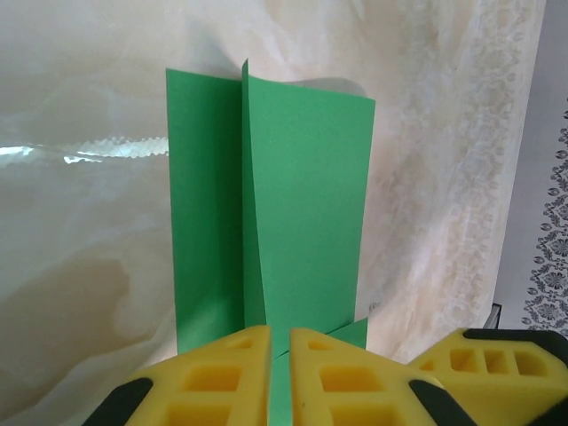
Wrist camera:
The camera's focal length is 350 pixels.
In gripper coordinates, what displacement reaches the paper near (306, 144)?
0.8 centimeters right, then 4.2 centimeters up, then 4.7 centimeters forward

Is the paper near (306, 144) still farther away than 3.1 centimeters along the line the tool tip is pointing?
yes

